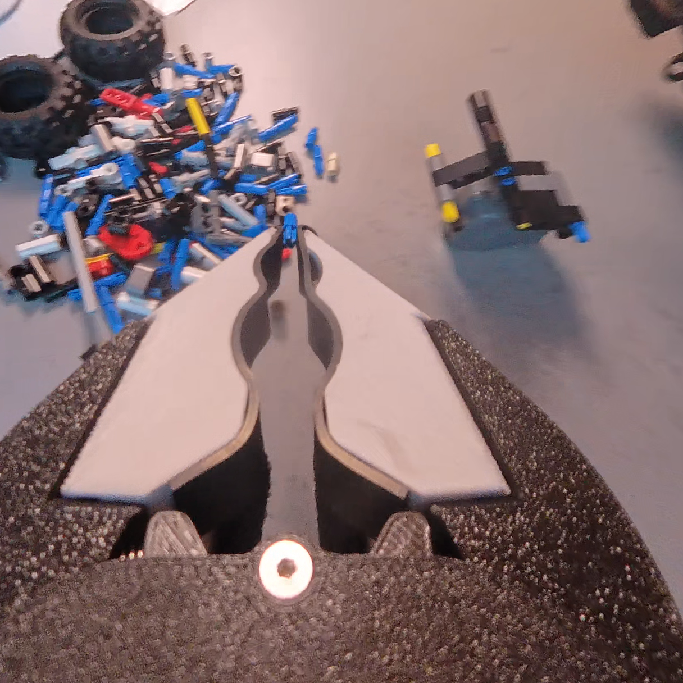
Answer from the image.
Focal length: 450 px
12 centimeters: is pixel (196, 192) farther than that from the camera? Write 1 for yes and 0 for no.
1
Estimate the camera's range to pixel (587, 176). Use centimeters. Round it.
26 centimeters
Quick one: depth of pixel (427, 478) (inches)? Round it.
3 inches
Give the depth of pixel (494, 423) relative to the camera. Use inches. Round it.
3 inches
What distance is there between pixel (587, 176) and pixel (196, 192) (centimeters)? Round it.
22 centimeters
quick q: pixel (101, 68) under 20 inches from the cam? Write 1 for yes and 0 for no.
1
